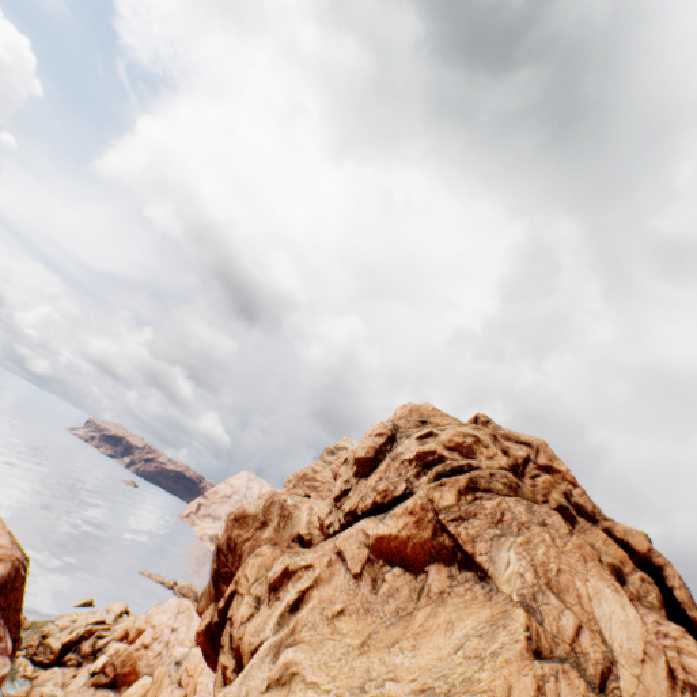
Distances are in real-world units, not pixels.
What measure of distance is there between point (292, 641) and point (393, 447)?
13142 mm

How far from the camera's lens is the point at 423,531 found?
955 inches

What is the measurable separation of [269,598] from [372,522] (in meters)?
6.89

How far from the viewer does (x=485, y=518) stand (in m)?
25.1

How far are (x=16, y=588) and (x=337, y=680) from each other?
21.2 m

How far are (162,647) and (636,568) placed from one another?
47.3m

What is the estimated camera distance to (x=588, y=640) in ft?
69.5

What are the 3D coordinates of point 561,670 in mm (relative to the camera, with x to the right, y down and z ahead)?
(9409, 14333, 19308)

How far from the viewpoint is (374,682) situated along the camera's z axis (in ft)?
61.1

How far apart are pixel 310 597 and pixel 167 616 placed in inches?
1497

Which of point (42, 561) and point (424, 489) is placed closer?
point (424, 489)

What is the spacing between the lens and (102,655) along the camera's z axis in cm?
4359

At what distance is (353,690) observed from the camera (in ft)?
60.0

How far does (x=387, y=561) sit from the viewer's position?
24.0 m

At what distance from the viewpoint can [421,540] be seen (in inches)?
950

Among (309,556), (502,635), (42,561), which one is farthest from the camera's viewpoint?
(42,561)

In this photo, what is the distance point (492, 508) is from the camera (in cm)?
2551

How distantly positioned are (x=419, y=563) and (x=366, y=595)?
3382 millimetres

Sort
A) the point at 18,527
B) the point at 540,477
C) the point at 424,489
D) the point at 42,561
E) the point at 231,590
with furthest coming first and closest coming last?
the point at 18,527
the point at 42,561
the point at 540,477
the point at 231,590
the point at 424,489

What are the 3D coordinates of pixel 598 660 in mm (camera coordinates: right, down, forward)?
(11807, 14904, 20669)

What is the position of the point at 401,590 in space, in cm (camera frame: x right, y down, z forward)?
(281, 1288, 2298)

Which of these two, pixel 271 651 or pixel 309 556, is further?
pixel 309 556

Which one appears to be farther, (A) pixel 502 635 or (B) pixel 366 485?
(B) pixel 366 485
